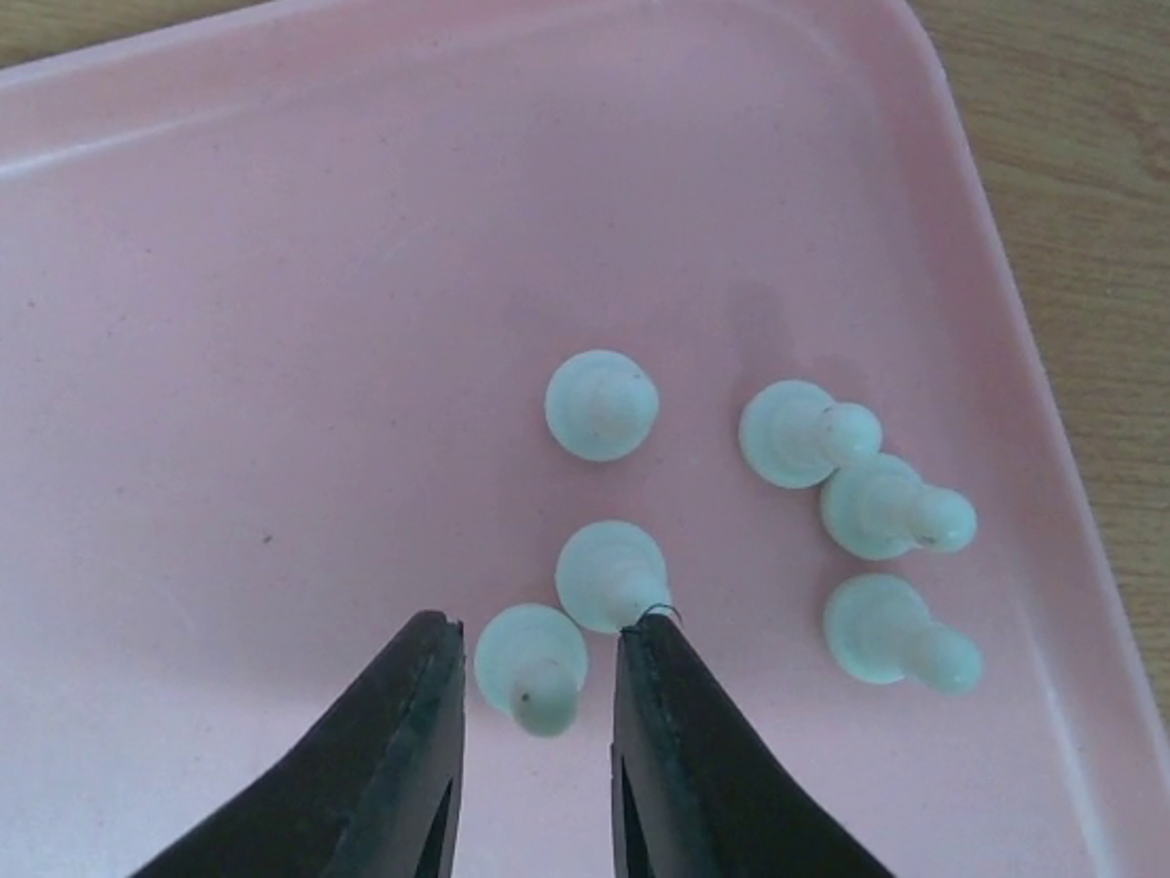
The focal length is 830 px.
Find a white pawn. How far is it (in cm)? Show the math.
Pixel: (885, 639)
Edges: (823, 620), (974, 642)
Apparent size = sqrt((974 - 823)^2 + (642 - 620)^2) = 153 px
True size: about 2.2 cm
Depth = focal length * true size / apparent size = 830 * 2.2 / 153 = 11.9 cm
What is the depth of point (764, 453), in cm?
12.1
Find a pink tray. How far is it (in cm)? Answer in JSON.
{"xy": [227, 290], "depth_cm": 11.8}
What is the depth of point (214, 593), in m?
0.115
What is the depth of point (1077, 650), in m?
0.124
